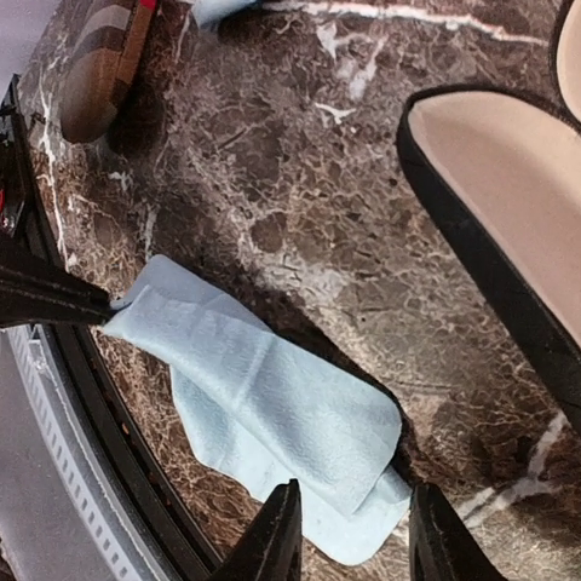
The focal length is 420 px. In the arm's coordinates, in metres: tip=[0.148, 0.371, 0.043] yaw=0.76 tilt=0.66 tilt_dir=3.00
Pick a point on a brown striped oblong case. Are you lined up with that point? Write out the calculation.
Brown striped oblong case: at (111, 41)
Going straight down, the gripper lands at: (404, 459)
Offset right in the image ≈ -0.154 m
Offset up in the image ≈ 0.198 m
Image right, in the arm's axes = (cos(yaw), sin(yaw)) = (cos(0.76), sin(0.76)) = (0.725, 0.689)
Image up, in the arm's axes = (-sin(yaw), cos(yaw)) = (-0.689, 0.725)
Move = offset right × image right + offset up × image up = -0.154 × (0.725, 0.689) + 0.198 × (-0.689, 0.725) = (-0.248, 0.037) m
Goal = tip + move = (0.148, 0.371) + (-0.248, 0.037) = (-0.100, 0.408) m
Length of the move = √((-0.248)² + 0.037²) = 0.251 m
Lined up (within 0.02 m)? 0.251 ≥ 0.02, so no
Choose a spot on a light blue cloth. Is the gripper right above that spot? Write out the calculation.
Light blue cloth: at (272, 416)
Going straight down, the gripper lands at: (404, 459)
Offset right in the image ≈ -0.038 m
Offset up in the image ≈ 0.014 m
Image right, in the arm's axes = (cos(yaw), sin(yaw)) = (cos(0.76), sin(0.76)) = (0.725, 0.689)
Image up, in the arm's axes = (-sin(yaw), cos(yaw)) = (-0.689, 0.725)
Move = offset right × image right + offset up × image up = -0.038 × (0.725, 0.689) + 0.014 × (-0.689, 0.725) = (-0.037, -0.016) m
Goal = tip + move = (0.148, 0.371) + (-0.037, -0.016) = (0.111, 0.355) m
Length of the move = √((-0.037)² + (-0.016)²) = 0.040 m
Lined up (within 0.02 m)? 0.040 ≥ 0.02, so no
